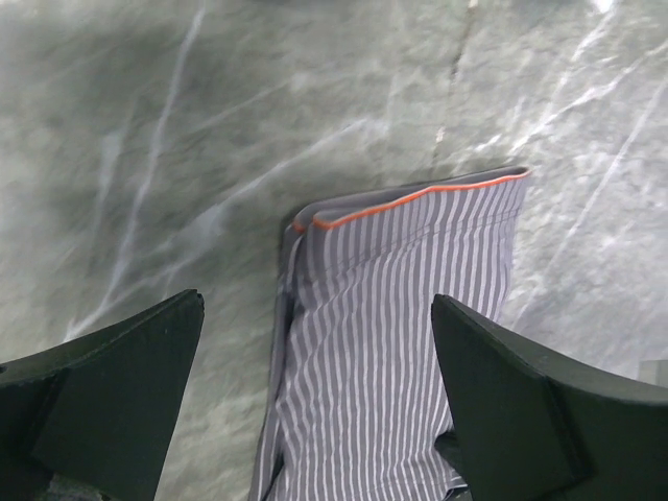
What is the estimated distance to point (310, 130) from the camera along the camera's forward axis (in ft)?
0.56

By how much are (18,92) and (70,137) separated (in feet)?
0.06

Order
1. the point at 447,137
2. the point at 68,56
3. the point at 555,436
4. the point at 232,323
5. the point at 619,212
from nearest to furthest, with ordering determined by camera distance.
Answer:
the point at 555,436 → the point at 68,56 → the point at 232,323 → the point at 447,137 → the point at 619,212

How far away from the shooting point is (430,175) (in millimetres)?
213

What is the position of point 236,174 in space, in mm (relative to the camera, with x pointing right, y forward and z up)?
(-38, 161, 31)

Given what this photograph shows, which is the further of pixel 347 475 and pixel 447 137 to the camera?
pixel 347 475

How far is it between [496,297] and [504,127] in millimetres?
107

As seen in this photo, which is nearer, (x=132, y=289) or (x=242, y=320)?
(x=132, y=289)

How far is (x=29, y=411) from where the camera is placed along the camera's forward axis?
0.07 metres

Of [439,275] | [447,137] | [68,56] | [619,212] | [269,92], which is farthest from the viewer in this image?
[619,212]

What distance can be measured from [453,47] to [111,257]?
0.568 ft

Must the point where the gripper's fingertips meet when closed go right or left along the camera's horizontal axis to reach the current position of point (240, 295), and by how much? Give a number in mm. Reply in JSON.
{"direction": "left", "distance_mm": 36}

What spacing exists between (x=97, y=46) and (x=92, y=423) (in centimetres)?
10.9

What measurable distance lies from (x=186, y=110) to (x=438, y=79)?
0.385 feet

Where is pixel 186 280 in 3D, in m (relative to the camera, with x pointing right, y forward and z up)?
(-0.060, 0.168, -0.011)

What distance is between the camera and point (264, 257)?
0.18 metres

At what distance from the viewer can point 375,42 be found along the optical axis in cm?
16.8

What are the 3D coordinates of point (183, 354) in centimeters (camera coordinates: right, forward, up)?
(-4.8, 13.1, -3.2)

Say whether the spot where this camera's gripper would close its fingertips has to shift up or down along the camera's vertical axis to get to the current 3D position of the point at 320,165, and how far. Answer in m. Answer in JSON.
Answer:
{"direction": "up", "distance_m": 0.056}

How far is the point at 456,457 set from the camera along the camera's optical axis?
0.30m

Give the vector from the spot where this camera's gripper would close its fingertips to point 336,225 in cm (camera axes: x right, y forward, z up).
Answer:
(0.8, 3.2, 3.0)

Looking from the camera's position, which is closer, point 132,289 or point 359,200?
point 132,289

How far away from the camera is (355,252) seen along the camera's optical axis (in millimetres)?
197

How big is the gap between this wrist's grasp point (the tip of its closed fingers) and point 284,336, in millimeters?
65

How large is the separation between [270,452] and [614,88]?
315mm

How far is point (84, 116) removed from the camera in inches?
5.07

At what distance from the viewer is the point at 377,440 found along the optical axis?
28.7cm
